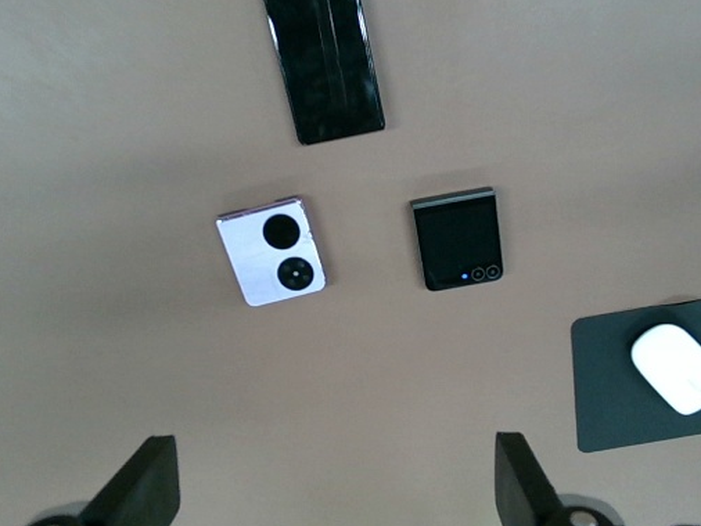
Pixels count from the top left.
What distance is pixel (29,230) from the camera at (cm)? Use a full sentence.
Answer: The distance between the lens and pixel (29,230) is 47.5 cm.
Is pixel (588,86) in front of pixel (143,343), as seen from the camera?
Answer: Yes.
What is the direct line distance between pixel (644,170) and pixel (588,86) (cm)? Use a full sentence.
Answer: distance from pixel (644,170) to pixel (588,86) is roughly 9.2 cm
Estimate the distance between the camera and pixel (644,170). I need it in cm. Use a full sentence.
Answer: The z-distance from the camera to pixel (644,170) is 44.6 cm.
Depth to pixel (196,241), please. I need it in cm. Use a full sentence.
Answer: As far as I can tell, pixel (196,241) is 47.8 cm from the camera.
